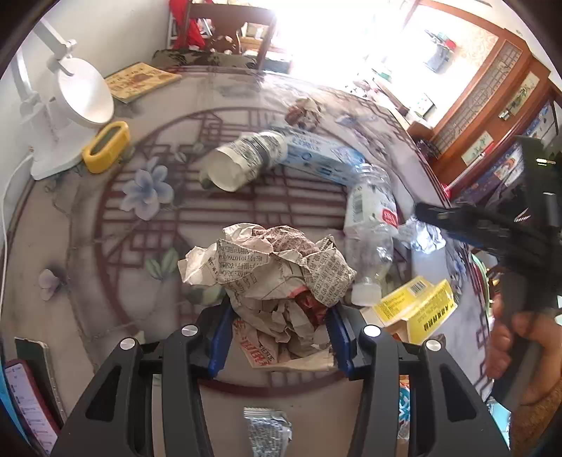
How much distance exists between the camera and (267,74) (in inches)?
17.80

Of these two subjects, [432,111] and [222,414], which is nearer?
[222,414]

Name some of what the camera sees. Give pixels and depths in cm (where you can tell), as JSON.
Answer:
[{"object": "patterned table", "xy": [105, 267], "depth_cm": 16.3}, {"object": "white lamp", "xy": [67, 105]}, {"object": "crumpled newspaper ball", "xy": [270, 278], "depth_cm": 9.2}, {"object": "bottle", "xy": [371, 229], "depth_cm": 21.9}]

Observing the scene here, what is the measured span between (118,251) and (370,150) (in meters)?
0.44

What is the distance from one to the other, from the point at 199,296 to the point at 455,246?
453 mm

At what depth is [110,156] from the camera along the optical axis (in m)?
0.20

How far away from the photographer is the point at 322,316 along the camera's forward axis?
9.8cm

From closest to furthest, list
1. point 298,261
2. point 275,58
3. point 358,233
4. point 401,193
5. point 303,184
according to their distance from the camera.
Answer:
point 298,261 → point 358,233 → point 303,184 → point 401,193 → point 275,58

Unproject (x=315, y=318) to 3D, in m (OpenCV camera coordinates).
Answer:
(0.016, 0.039, 0.098)

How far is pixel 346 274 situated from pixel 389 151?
43.1 cm

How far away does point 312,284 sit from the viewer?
0.295 ft

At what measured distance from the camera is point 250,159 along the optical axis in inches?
8.56

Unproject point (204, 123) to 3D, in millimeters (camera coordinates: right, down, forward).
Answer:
(-121, -178, 292)

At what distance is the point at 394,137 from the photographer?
0.46m

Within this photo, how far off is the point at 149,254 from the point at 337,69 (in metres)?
4.49

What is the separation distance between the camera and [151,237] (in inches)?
7.60

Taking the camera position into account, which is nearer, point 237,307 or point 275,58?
point 237,307

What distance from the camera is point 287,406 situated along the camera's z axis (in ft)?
0.50
